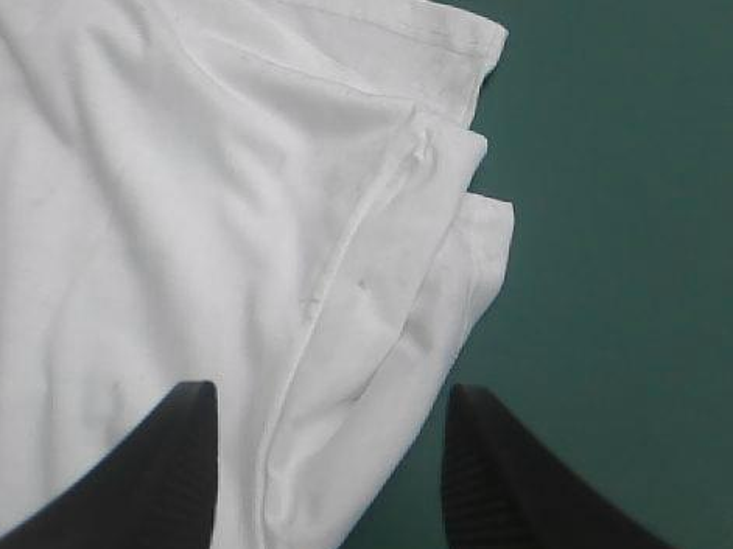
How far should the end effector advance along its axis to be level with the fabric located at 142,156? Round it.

Approximately 25 cm

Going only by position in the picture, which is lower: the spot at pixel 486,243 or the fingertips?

The fingertips

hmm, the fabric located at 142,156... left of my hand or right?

Left

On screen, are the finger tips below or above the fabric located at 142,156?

Below

